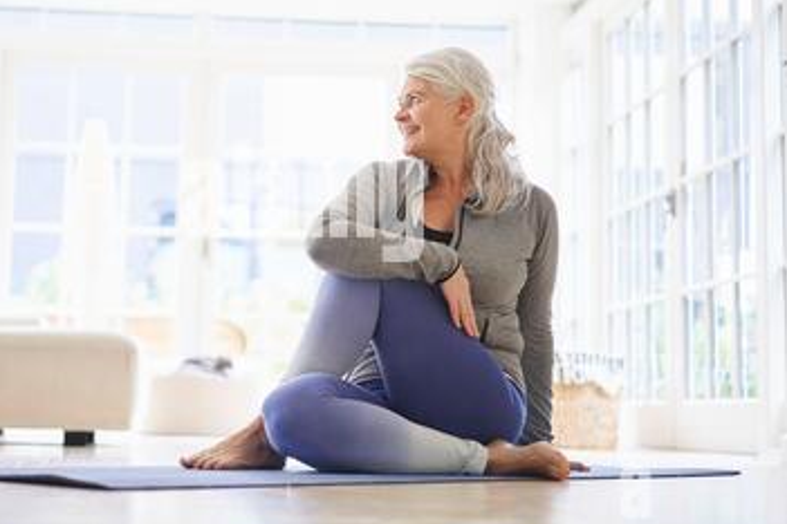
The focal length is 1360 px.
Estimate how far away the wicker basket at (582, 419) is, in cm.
521.9
